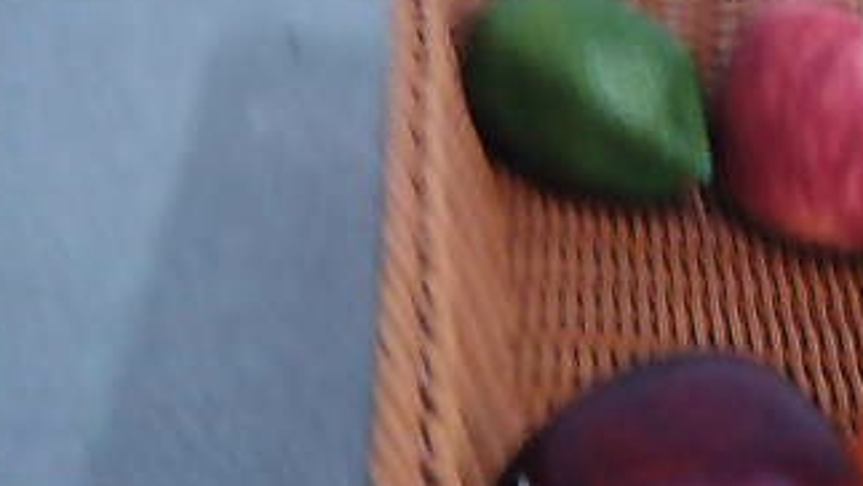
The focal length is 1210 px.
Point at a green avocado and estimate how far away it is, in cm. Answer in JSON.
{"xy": [586, 92], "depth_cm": 34.3}
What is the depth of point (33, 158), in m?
0.362
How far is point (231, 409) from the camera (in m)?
0.290
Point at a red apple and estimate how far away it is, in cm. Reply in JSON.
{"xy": [842, 105], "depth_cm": 33.1}
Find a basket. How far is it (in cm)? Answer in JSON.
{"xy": [522, 292], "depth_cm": 33.0}
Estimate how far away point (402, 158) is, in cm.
27.3
